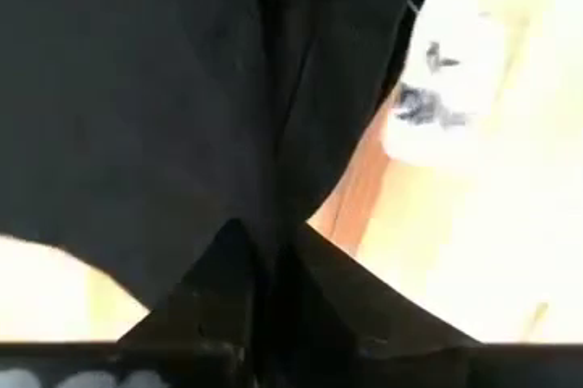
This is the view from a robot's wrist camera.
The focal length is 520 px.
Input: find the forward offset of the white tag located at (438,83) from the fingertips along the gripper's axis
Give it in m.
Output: It's 0.074 m.
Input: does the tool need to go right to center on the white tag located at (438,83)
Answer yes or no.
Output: yes
